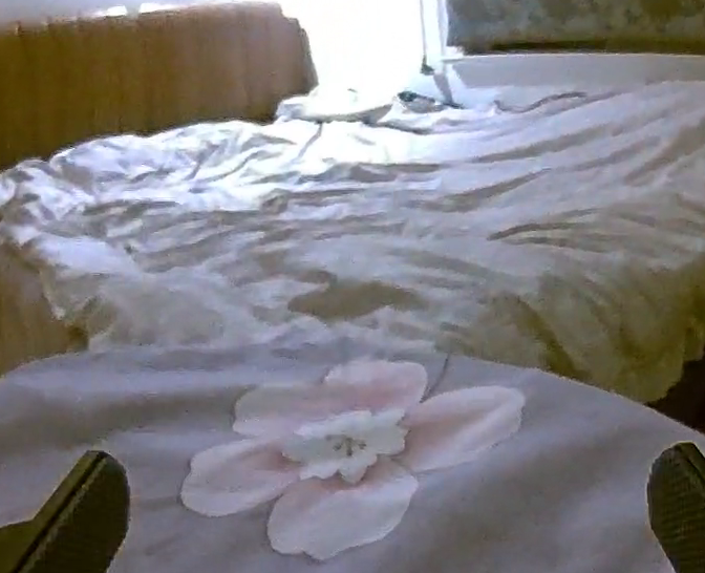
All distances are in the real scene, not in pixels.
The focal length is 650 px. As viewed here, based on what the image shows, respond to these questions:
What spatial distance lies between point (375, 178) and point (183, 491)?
1.406m

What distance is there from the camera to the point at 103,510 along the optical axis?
3.78 inches

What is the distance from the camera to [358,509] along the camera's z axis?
27.3cm

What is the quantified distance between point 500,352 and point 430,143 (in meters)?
1.457

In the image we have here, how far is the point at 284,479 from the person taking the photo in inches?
11.91

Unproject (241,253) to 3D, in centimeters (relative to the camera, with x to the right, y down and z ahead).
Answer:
(-17.4, -5.2, 101.5)

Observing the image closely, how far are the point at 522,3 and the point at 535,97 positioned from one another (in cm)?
31.8

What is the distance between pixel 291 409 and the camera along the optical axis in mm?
363

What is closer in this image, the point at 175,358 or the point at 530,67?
the point at 175,358

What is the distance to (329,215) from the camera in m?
1.243

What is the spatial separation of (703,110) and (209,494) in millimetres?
1415

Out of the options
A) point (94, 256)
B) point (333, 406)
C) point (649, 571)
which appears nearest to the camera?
point (649, 571)

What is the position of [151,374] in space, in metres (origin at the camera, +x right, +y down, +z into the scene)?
(-0.133, 0.058, 0.415)

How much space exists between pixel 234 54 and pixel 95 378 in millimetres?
2373

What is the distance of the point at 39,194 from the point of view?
1.643 metres

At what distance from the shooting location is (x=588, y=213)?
975 mm

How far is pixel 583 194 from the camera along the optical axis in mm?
1136

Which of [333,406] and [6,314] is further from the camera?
[6,314]

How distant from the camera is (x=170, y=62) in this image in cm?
235.9

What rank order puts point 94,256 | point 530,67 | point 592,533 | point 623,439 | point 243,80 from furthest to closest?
1. point 243,80
2. point 530,67
3. point 94,256
4. point 623,439
5. point 592,533

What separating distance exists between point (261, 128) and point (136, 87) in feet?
1.687

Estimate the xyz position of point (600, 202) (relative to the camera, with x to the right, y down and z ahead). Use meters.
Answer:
(0.412, -0.141, 1.022)

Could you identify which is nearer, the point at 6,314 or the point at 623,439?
the point at 623,439
